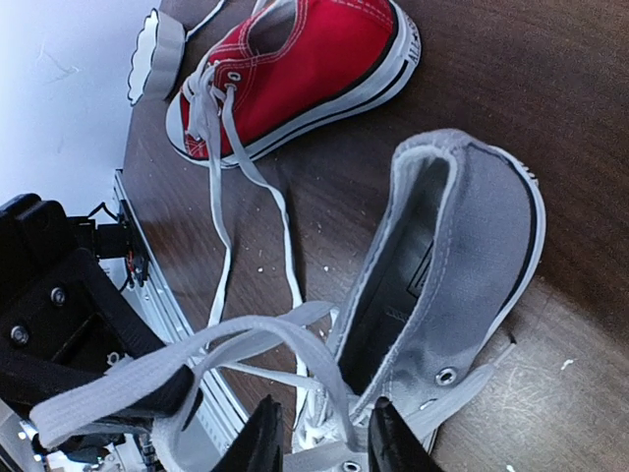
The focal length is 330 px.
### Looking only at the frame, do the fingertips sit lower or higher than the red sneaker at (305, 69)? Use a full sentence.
The fingertips are lower in the frame.

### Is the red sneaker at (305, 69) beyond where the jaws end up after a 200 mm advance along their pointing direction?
No

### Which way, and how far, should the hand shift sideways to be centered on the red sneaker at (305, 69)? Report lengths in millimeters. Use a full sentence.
Taken left-right from the claw, the red sneaker at (305, 69) is located 9 mm to the left.

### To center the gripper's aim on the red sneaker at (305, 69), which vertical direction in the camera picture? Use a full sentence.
To point right at the red sneaker at (305, 69), the image-frame shift for the gripper is up.

